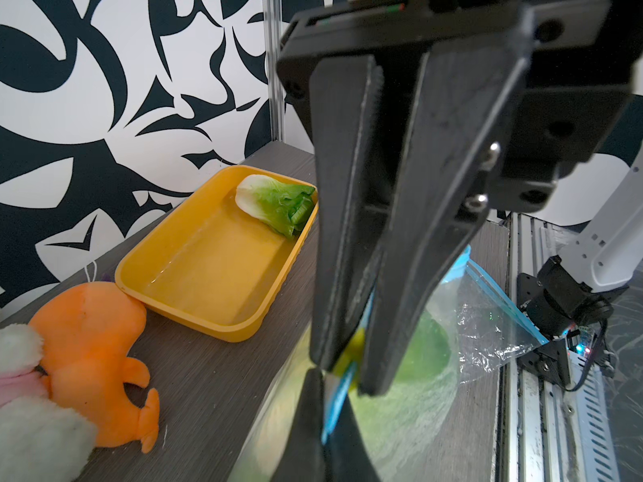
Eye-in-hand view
I want to know how far the orange plush located at [92, 346] is from the camera. In cm, please. Return JSON.
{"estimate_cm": 32.4}
Let me know the depth of the yellow tray located at [192, 292]. In cm, please. Return JSON.
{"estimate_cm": 46.7}
Straight-line distance, the surface at [70, 168] to the orange plush located at [92, 346] in cm? Return JSON.
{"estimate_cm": 28.6}
The surface at [332, 451] is how far from the camera in cm? Return JSON.
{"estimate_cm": 6.3}
